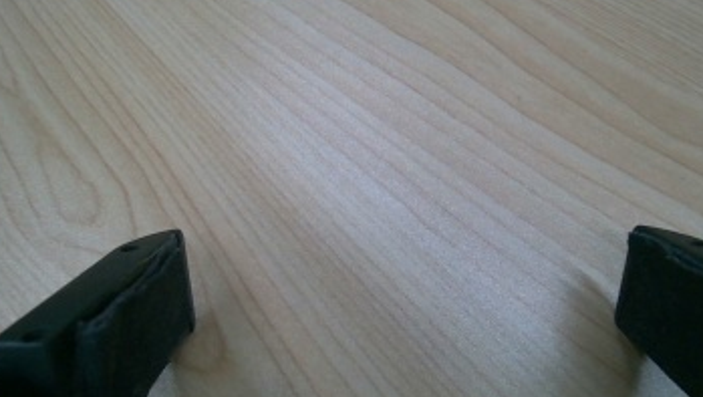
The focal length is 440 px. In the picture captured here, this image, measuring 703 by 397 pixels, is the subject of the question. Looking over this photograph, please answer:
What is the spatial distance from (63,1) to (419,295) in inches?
5.86

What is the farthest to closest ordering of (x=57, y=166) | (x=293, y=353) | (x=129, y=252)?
(x=57, y=166) > (x=293, y=353) > (x=129, y=252)

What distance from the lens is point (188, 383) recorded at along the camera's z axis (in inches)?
3.56

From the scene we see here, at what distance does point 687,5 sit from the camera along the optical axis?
0.462ft

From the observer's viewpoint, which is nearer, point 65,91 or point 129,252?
point 129,252

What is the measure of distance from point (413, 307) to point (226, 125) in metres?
0.070

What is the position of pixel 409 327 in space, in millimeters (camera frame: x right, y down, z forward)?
(13, 28, 94)

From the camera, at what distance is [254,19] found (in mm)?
141

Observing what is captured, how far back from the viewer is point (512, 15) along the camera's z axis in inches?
5.51

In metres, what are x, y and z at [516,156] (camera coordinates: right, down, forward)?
(0.044, -0.011, 0.114)

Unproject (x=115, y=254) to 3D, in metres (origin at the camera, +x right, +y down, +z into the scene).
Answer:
(-0.038, 0.009, 0.071)

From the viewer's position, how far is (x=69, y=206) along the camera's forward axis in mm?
111

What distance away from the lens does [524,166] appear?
0.113 meters

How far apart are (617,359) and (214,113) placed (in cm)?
11.6

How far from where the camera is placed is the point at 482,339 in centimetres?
9.3

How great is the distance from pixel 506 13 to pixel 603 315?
0.097m

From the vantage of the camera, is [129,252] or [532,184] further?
[532,184]

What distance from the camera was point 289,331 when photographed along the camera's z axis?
9.5 centimetres

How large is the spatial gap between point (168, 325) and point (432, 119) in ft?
0.274

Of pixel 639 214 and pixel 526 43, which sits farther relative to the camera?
pixel 526 43

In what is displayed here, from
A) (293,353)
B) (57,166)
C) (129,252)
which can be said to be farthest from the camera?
(57,166)

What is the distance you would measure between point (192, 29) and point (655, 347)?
0.146 metres

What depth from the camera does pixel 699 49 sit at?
131 millimetres
